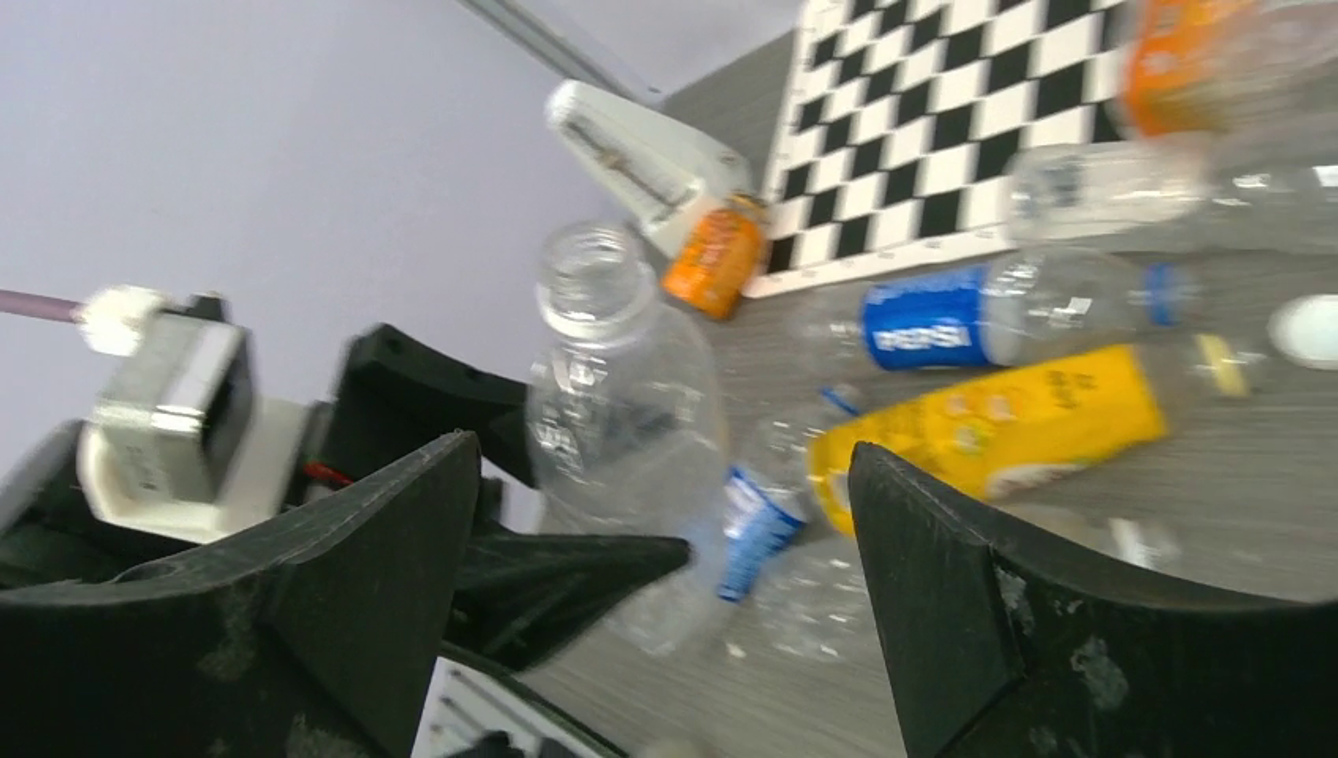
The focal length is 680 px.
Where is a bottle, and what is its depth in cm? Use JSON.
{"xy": [628, 474], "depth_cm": 20.9}
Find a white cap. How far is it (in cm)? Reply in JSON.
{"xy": [1302, 324], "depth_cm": 29.8}
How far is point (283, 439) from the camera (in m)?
0.227
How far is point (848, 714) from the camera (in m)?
0.404
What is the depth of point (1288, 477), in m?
0.294
